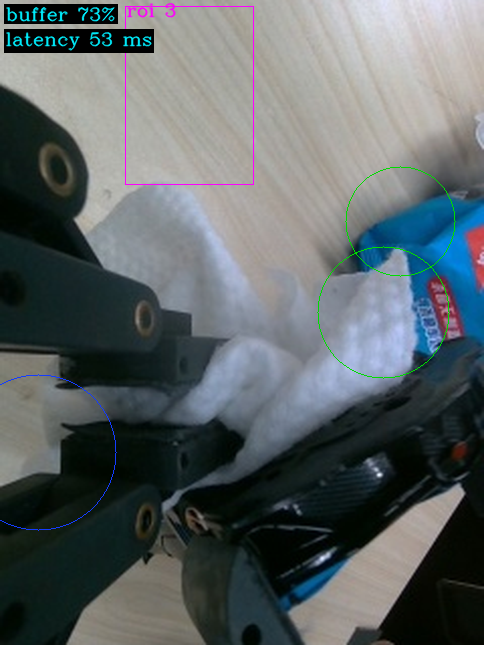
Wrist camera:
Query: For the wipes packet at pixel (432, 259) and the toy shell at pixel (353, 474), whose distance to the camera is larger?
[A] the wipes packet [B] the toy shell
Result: A
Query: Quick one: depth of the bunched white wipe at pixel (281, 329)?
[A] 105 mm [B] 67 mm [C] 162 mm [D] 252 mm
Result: A
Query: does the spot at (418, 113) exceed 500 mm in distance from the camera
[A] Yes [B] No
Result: B
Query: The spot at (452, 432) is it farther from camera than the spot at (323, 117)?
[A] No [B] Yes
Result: A
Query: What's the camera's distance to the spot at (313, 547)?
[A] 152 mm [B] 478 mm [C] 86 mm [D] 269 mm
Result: C
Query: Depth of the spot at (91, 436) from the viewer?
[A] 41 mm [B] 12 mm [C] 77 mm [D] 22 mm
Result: C
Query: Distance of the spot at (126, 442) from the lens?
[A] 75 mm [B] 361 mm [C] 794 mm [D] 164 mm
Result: A
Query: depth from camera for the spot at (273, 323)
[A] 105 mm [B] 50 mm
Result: A
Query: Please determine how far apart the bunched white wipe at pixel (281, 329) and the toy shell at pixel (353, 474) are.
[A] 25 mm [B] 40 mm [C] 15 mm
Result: B
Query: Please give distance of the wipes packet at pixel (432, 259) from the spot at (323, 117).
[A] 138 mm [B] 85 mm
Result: B
